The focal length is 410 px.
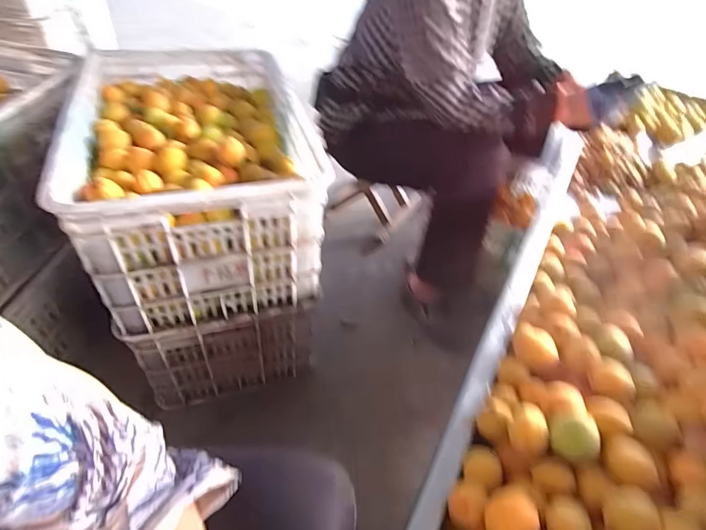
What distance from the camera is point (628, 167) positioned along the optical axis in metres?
0.936

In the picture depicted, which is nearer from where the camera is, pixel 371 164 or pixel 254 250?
pixel 254 250

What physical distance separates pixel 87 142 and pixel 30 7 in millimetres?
1425

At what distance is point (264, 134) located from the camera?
0.712 metres

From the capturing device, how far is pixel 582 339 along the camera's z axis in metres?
0.492

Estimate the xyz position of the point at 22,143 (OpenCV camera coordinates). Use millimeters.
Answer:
(-554, -203, 692)

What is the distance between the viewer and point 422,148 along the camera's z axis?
968mm

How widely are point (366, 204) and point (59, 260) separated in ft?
2.701

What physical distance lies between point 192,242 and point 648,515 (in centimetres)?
57.5

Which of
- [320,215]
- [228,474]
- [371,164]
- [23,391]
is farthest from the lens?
[371,164]

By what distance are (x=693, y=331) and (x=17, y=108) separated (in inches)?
38.76

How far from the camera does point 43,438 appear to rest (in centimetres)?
23.2

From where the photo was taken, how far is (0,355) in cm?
20.5

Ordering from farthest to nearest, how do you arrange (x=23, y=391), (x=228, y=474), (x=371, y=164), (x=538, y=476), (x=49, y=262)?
(x=371, y=164) → (x=49, y=262) → (x=538, y=476) → (x=228, y=474) → (x=23, y=391)

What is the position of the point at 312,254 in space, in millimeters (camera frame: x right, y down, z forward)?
(-66, -18, 670)

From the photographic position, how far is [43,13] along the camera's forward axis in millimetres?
1582

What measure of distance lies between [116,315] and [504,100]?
0.806 m

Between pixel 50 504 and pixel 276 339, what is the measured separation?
57.0 centimetres

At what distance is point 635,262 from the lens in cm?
63.5

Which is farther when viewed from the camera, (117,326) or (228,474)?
(117,326)

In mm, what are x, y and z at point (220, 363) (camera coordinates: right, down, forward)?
(-270, 200, 840)

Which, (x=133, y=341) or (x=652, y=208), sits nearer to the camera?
(x=133, y=341)

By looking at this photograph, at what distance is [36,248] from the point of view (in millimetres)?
737
